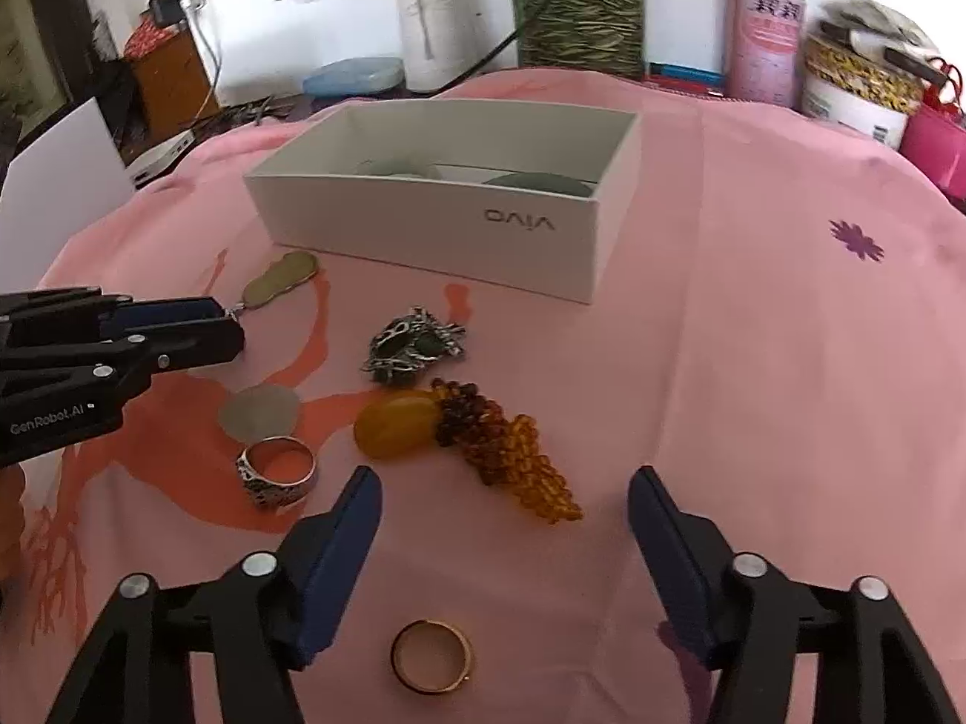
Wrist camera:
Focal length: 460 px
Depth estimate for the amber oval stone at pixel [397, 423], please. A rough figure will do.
Its depth is about 13 centimeters.

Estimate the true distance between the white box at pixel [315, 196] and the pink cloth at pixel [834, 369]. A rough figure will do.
It comes to 23 centimeters.

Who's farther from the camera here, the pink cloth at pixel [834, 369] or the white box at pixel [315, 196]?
the white box

